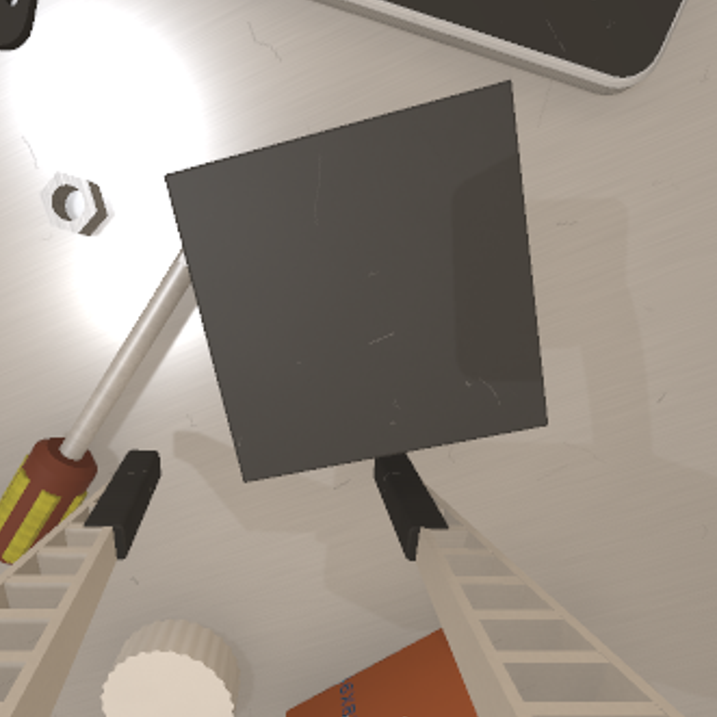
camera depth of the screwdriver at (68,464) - 136 millimetres
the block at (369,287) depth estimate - 94 millimetres
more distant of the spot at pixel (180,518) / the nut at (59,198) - the spot at pixel (180,518)
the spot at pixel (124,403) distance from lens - 154 millimetres
